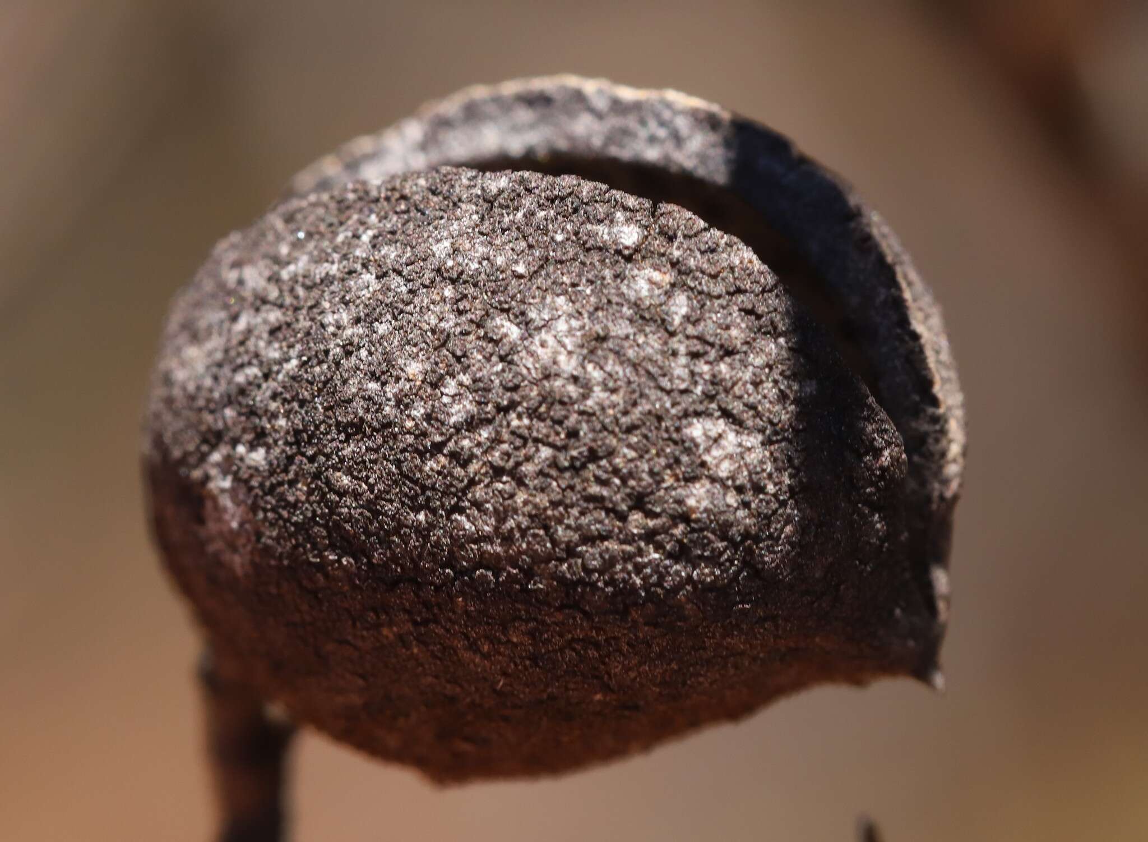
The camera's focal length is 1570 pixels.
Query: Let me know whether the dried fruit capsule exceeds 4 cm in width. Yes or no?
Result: no
